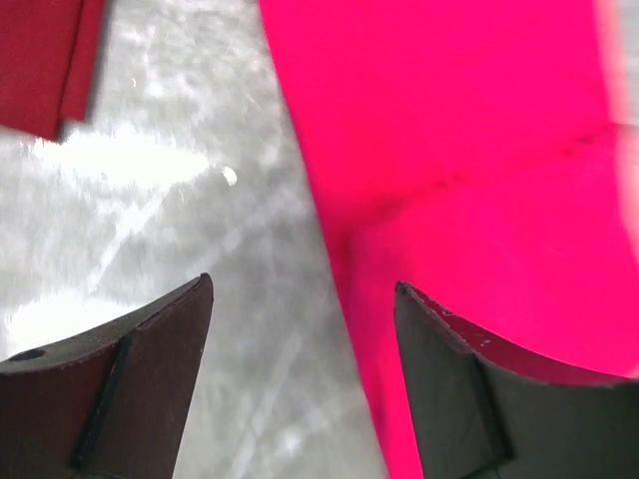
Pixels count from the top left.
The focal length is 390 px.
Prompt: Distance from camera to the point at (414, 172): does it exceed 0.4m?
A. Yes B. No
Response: B

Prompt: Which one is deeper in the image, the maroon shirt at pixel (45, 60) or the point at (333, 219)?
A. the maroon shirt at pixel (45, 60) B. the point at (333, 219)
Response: B

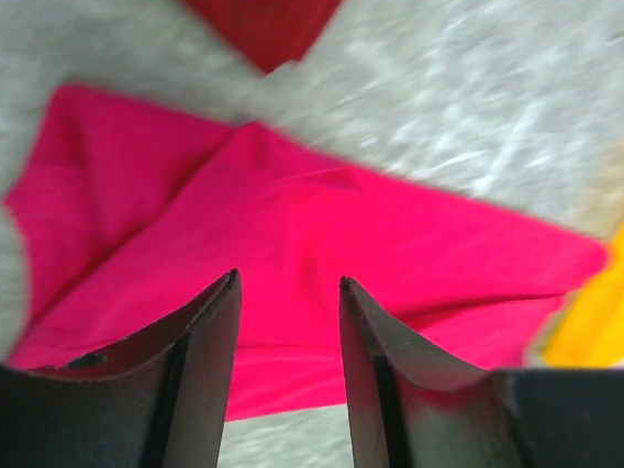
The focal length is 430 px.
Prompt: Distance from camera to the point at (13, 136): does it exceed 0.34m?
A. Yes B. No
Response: B

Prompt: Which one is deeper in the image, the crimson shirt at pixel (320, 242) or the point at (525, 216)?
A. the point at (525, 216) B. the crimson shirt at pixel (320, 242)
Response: A

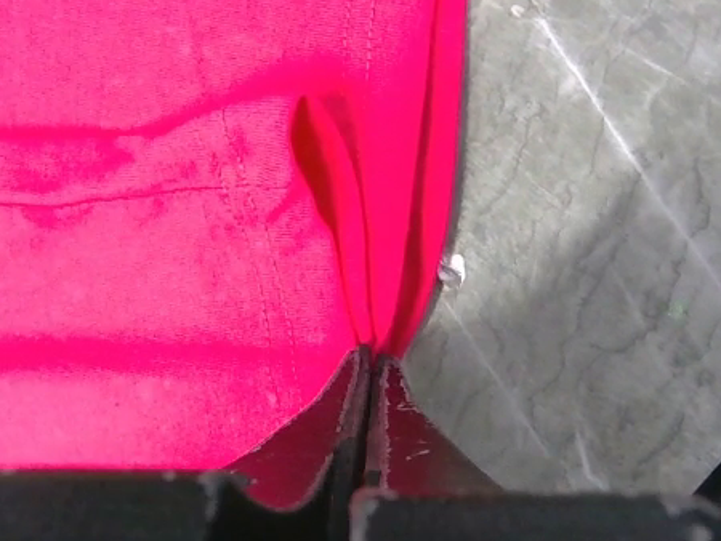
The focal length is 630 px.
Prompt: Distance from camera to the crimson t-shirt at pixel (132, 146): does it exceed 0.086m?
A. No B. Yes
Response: B

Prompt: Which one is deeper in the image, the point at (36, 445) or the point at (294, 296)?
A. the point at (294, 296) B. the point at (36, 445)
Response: B

